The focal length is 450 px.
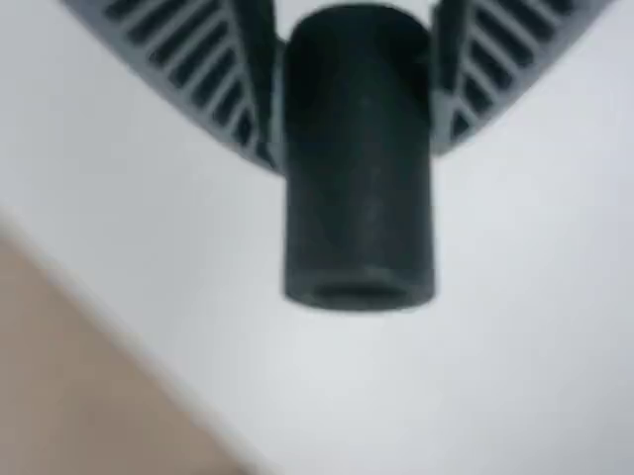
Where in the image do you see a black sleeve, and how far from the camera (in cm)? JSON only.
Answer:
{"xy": [359, 178], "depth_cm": 10.3}

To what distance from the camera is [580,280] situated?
340 millimetres

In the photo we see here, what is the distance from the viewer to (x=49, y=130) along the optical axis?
0.293 m

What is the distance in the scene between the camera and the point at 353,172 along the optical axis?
0.104m

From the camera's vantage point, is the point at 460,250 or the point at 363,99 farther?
the point at 460,250

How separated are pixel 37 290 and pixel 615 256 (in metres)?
0.409

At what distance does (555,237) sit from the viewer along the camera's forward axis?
345 mm

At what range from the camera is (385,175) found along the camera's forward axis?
4.11 inches

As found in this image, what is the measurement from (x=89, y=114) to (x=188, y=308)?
14.5 centimetres

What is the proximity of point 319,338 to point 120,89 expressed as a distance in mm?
216

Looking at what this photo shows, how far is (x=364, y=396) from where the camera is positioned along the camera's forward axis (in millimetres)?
297

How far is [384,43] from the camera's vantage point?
0.111 m

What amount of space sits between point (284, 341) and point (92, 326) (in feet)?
0.387

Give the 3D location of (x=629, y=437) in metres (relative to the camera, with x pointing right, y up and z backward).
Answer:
(0.228, -0.149, -0.319)

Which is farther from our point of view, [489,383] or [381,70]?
[489,383]

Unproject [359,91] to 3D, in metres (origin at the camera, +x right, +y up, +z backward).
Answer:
(0.011, 0.033, -0.108)

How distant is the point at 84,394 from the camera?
26.6 centimetres
